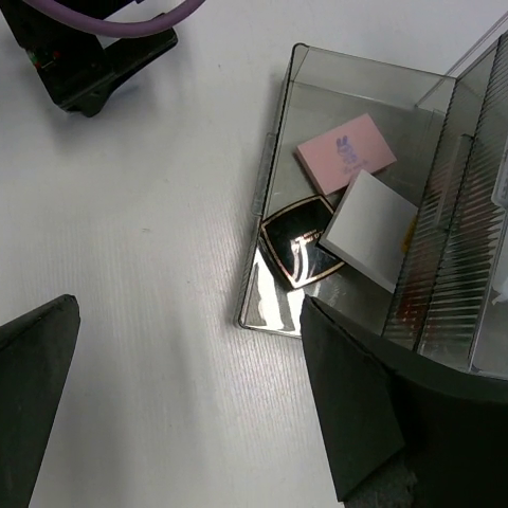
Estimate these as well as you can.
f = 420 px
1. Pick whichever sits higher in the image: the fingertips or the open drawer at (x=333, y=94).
the open drawer at (x=333, y=94)
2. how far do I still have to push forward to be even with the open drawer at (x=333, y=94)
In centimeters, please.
29.0 centimetres
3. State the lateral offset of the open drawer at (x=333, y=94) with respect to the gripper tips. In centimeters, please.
right by 12.6 centimetres
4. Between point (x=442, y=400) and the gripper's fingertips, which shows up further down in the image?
point (x=442, y=400)
